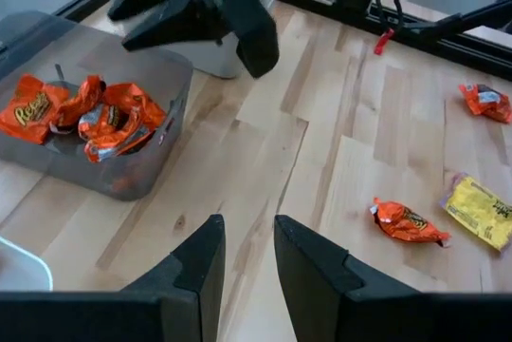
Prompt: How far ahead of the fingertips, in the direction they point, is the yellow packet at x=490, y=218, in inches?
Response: Around 8.2in forward.

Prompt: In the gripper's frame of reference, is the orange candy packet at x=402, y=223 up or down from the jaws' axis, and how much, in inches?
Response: Move 3.8in down.

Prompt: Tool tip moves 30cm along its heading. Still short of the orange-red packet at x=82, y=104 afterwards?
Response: nope

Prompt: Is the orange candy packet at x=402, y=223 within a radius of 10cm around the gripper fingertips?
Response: nope

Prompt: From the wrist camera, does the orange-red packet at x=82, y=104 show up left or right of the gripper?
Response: Left!

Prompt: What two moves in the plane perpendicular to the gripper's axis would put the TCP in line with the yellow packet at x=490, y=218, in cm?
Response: Move 28.9cm to the right and 10.7cm down.

